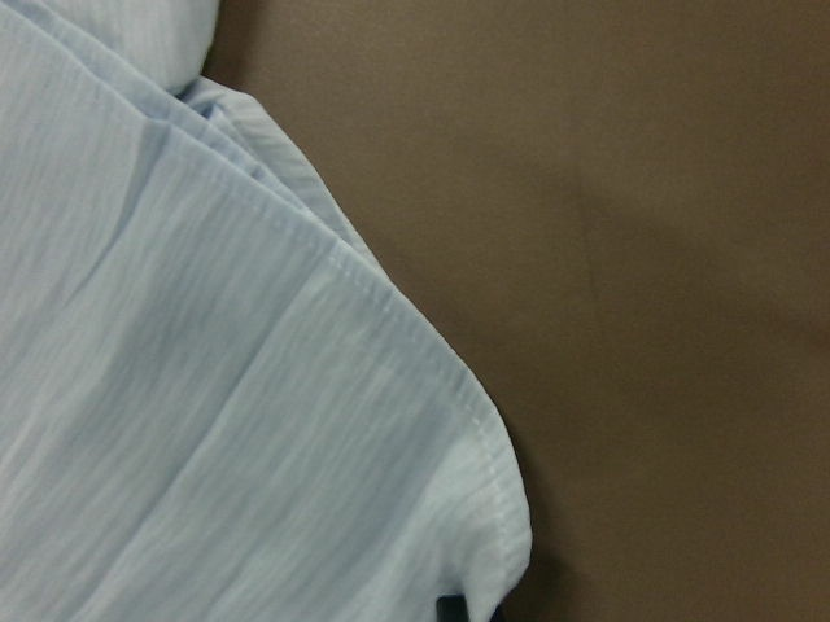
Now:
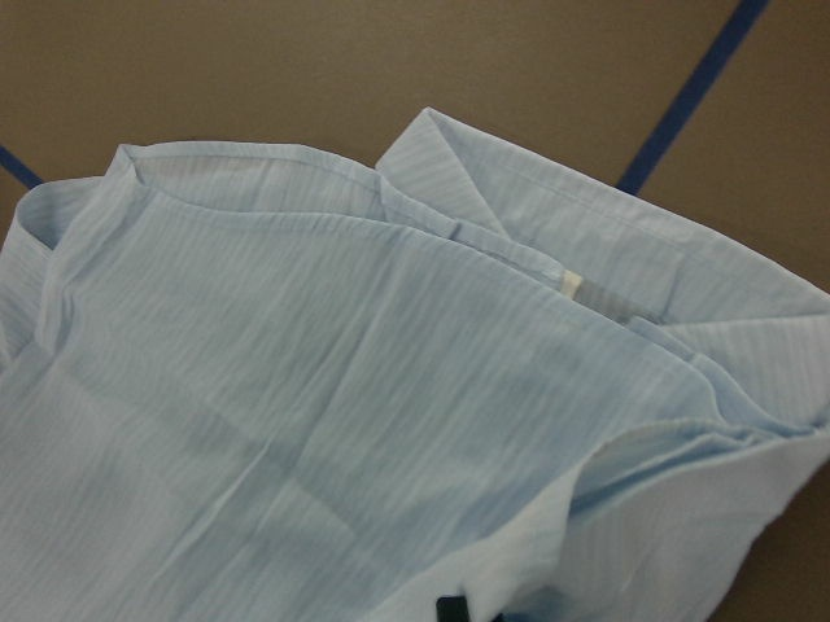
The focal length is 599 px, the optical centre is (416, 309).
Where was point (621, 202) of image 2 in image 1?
out of view
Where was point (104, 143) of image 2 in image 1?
out of view
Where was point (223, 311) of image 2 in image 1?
out of view
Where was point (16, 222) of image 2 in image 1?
out of view
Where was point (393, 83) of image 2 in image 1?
out of view
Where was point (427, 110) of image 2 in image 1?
out of view
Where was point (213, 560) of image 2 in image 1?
out of view
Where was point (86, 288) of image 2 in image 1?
out of view
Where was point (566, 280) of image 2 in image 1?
out of view
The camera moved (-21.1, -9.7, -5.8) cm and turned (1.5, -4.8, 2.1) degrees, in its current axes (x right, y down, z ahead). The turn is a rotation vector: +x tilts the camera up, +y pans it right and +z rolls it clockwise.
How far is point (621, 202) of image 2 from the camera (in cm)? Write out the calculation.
Match in image 1: out of view, so can't triangulate
Depth by eye ≈ 25.7 cm
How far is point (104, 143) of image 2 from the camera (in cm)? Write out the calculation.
Match in image 1: out of view, so can't triangulate
Depth by eye ≈ 34.2 cm
